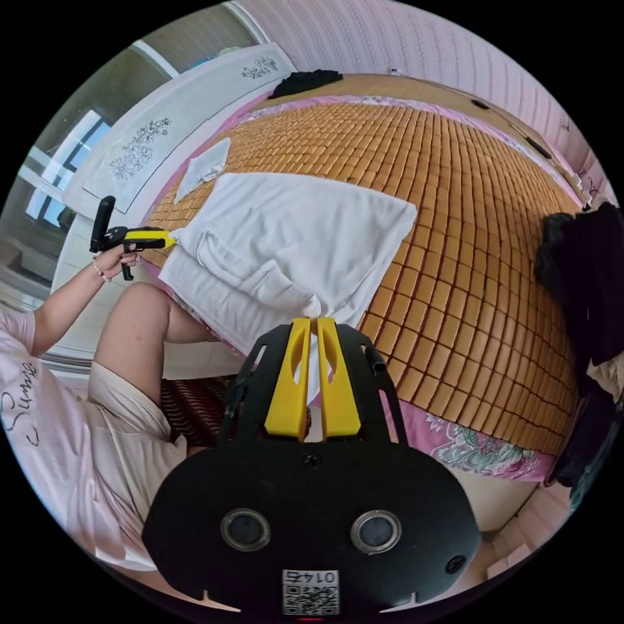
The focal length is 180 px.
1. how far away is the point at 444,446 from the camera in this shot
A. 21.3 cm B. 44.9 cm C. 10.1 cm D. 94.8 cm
A. 21.3 cm
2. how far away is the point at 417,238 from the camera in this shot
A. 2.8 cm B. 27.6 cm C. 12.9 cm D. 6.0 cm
B. 27.6 cm
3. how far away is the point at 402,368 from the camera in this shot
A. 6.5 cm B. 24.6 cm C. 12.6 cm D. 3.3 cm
B. 24.6 cm
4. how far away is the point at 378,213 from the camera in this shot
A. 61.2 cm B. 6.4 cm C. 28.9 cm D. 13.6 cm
C. 28.9 cm
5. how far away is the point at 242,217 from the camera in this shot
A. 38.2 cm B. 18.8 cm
A. 38.2 cm
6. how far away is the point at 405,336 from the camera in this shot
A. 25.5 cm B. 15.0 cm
A. 25.5 cm
